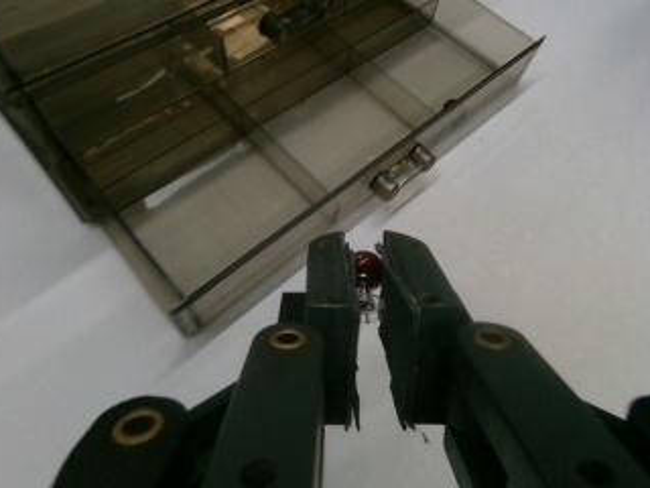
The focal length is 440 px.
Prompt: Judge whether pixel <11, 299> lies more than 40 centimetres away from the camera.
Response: Nope

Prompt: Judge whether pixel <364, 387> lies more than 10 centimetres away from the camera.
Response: Yep

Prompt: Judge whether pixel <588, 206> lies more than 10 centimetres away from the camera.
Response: Yep

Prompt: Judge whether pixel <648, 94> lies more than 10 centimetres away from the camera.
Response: Yep

